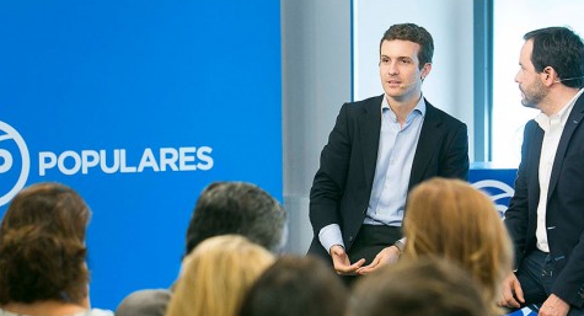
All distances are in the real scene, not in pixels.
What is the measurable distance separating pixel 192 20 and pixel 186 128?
0.55 metres

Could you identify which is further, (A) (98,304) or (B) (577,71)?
(A) (98,304)

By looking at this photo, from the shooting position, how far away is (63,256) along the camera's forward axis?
503 cm

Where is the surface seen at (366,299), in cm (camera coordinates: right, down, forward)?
(11, 20, 284)

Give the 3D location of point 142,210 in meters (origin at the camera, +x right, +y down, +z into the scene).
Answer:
(-0.75, 0.27, 10.14)

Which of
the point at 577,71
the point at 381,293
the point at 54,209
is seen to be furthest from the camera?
the point at 577,71

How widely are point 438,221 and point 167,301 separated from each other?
0.70 m

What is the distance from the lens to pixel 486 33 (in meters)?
13.9

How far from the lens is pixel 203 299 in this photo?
3.59 metres

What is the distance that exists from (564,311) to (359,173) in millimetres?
1254

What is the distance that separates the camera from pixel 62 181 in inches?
387

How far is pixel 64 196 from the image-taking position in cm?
523

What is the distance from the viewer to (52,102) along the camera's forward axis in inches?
386

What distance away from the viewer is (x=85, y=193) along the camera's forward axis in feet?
32.4

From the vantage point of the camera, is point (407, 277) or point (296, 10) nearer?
point (407, 277)

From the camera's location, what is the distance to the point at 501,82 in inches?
548

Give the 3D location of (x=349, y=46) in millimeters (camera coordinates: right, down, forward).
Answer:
(332, -644, 11631)

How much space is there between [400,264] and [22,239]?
206 centimetres

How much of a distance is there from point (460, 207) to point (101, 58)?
5.18 meters

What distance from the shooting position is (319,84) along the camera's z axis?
38.3ft

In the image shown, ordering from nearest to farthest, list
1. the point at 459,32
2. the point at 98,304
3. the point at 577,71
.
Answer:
the point at 577,71 → the point at 98,304 → the point at 459,32

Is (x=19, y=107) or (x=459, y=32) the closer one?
(x=19, y=107)

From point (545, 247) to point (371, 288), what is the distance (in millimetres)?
5612
